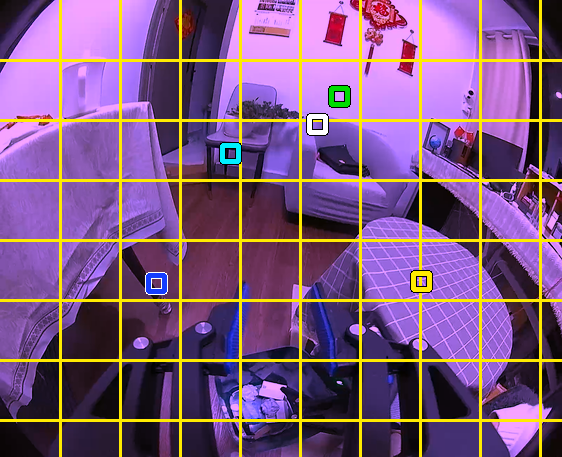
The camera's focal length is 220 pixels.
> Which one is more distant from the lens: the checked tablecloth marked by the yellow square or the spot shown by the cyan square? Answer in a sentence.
That would be the spot shown by the cyan square.
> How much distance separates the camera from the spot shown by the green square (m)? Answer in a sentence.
The camera is 1.40m from the spot shown by the green square.
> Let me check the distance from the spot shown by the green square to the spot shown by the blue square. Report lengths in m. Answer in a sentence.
They're about 1.73m apart.
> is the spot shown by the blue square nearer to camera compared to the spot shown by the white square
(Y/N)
Y
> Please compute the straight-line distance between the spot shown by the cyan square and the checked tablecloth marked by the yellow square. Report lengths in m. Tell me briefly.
~1.75m
